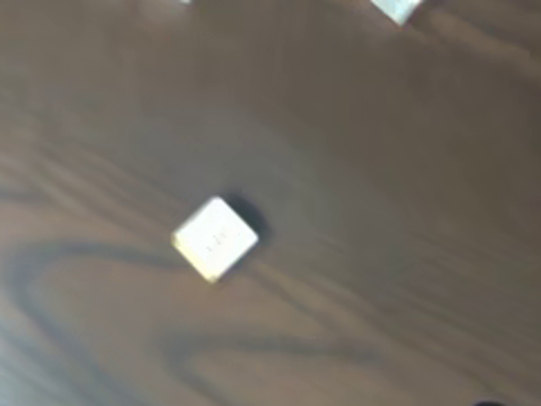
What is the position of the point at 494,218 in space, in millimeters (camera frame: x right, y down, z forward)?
(118, 8, 439)

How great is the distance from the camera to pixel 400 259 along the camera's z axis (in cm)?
42.4

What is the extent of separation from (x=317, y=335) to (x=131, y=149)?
5.66 inches

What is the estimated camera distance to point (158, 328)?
392 mm

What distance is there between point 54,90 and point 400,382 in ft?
0.813

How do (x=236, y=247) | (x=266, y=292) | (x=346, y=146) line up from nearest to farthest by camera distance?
(x=236, y=247), (x=266, y=292), (x=346, y=146)

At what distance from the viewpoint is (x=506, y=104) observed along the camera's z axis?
45.6cm

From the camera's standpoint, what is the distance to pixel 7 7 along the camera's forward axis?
16.34 inches

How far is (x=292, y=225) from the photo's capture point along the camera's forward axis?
41.7cm

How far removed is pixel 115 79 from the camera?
41.7 centimetres

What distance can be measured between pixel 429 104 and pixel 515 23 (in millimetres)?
73

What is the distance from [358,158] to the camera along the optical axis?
433 mm

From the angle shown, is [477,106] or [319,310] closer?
[319,310]

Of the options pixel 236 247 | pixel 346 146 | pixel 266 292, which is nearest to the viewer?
pixel 236 247

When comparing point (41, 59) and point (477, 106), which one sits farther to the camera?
point (477, 106)

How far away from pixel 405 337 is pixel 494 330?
47 millimetres

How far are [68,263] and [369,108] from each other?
0.631ft

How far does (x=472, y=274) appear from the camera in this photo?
42.9 cm

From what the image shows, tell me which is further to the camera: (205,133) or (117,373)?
(205,133)

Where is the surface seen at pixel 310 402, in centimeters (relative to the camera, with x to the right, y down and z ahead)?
(1.9, 10.5, 39.8)

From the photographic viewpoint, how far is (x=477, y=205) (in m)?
0.439

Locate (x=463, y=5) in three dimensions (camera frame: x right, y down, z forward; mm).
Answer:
(109, -116, 465)

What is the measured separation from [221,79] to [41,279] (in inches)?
6.09
